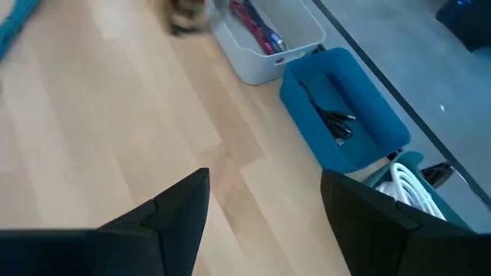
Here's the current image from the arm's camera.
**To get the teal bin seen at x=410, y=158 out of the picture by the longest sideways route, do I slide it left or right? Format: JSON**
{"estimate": "left"}

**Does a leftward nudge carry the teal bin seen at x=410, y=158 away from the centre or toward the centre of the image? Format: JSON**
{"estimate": "toward the centre"}

